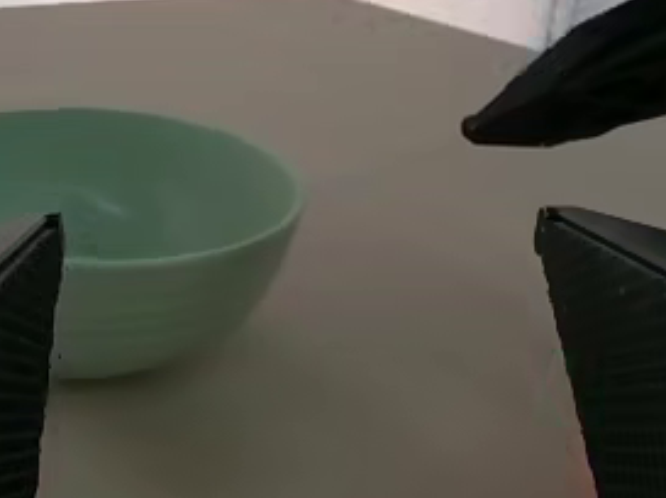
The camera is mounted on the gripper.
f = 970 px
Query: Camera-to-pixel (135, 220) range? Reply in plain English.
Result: In camera coordinates, pixel (135, 220) has a depth of 358mm.
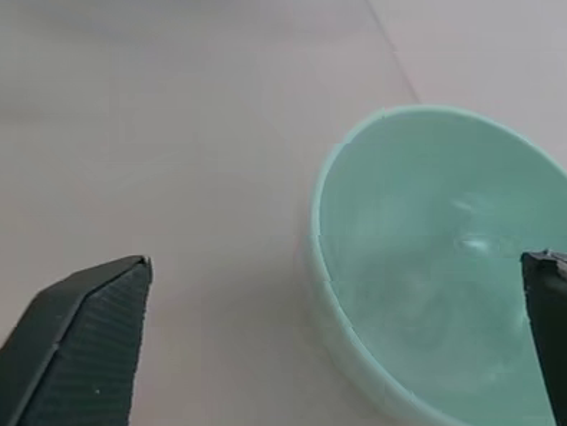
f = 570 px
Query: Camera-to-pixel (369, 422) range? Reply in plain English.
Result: In camera coordinates, pixel (369, 422) has a depth of 214mm.
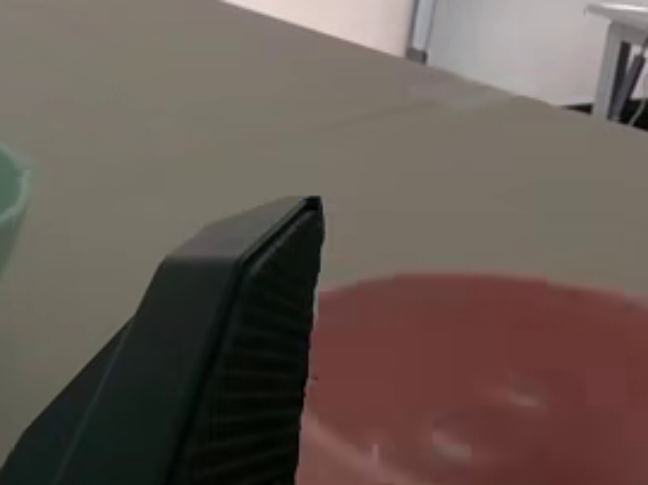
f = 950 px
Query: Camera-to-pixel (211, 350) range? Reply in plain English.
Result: In camera coordinates, pixel (211, 350) has a depth of 72mm.
